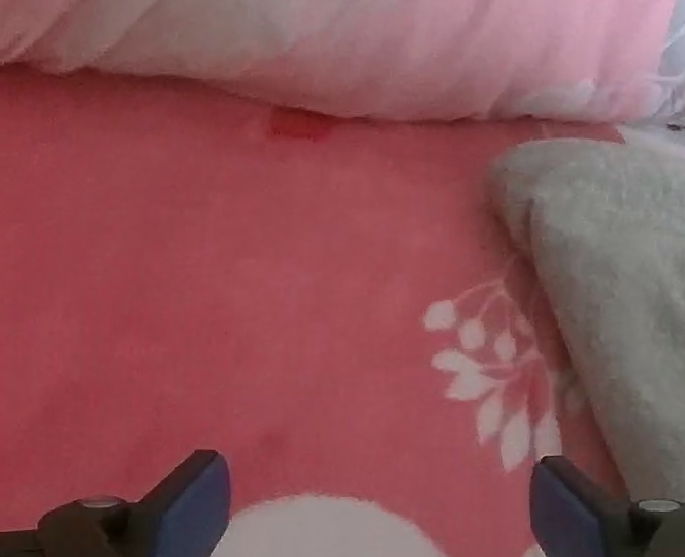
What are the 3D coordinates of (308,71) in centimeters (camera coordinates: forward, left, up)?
(30.1, 1.4, 8.4)

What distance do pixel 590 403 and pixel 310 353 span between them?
0.342 feet

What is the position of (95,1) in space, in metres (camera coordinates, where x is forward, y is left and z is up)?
(0.244, 0.088, 0.097)

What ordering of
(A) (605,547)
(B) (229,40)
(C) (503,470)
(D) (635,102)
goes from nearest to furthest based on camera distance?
(A) (605,547) → (C) (503,470) → (B) (229,40) → (D) (635,102)

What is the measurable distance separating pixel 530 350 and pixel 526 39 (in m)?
0.152

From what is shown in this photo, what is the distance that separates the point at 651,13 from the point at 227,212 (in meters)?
0.245

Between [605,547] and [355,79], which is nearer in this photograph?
[605,547]

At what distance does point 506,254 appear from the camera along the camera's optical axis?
0.305 meters

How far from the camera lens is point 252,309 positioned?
0.242m

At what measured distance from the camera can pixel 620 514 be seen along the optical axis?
9.6 cm

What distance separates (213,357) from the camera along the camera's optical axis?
0.224 meters

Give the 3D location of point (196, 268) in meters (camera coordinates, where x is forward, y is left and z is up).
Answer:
(0.247, 0.048, 0.003)

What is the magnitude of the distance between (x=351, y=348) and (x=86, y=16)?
0.489ft

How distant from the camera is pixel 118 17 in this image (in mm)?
252

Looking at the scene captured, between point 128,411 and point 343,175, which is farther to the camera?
point 343,175

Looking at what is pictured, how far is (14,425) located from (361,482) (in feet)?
0.318

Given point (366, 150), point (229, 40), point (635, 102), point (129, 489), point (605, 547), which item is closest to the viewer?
point (605, 547)

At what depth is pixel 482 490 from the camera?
0.219 metres

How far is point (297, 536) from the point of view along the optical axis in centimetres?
18.9

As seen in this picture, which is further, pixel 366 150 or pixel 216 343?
pixel 366 150

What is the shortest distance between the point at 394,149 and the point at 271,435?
172mm

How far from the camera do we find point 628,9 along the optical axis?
347 millimetres

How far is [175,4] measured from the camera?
25.7cm
